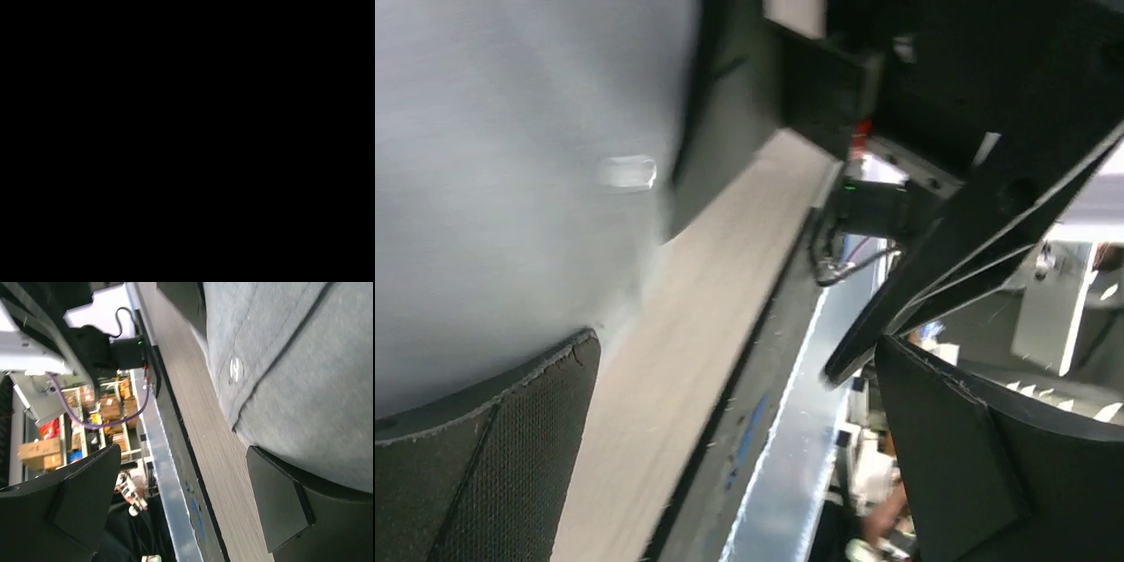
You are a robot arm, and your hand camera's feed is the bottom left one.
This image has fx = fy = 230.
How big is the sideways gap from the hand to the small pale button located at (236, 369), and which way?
Right by 30 millimeters.

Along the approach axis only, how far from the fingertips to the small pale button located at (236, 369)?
~23 millimeters.

